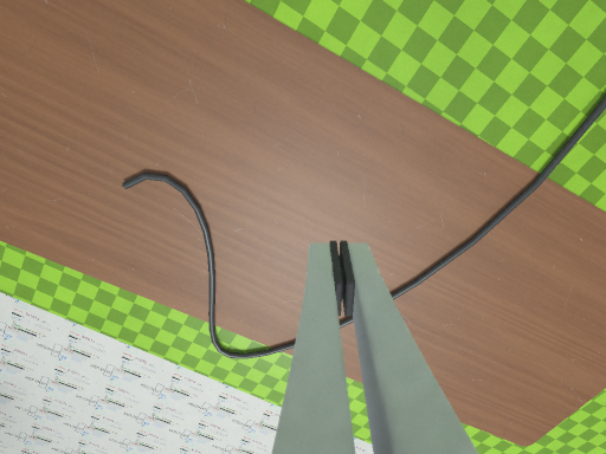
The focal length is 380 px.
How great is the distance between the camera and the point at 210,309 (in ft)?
1.085

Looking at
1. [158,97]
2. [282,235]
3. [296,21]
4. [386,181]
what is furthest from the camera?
[282,235]

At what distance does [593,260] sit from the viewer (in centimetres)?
30.7

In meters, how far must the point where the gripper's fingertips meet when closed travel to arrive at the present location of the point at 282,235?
0.186

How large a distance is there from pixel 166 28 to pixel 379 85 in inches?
5.54

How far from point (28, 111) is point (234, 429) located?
75.57 inches

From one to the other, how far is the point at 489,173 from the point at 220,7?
0.215 m

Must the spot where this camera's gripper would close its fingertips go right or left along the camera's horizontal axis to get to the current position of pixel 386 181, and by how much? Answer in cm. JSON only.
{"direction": "right", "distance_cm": 5.1}

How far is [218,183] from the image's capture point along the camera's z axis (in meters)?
0.283

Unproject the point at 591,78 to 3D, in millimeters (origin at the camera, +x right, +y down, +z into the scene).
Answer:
(189, -97, 245)

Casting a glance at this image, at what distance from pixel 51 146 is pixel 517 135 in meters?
0.333

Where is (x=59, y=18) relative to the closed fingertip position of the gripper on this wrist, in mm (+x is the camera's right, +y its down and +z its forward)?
(-163, -140, 117)

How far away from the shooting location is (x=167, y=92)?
9.98 inches

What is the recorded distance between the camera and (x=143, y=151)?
273 mm

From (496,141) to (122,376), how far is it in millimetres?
1861

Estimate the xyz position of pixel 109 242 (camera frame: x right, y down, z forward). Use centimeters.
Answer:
(-15.9, 1.3, 30.8)

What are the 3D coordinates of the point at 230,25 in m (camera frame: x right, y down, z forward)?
(-0.046, -0.126, 0.235)

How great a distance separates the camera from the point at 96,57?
24.4 centimetres

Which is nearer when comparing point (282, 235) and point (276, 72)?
point (276, 72)

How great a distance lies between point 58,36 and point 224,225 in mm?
163

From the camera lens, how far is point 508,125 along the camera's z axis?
0.854 feet

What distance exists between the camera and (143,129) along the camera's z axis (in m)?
0.265

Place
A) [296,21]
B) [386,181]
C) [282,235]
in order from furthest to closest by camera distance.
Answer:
[282,235] > [386,181] > [296,21]

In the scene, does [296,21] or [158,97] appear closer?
[296,21]

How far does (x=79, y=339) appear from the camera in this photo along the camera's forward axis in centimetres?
159.2
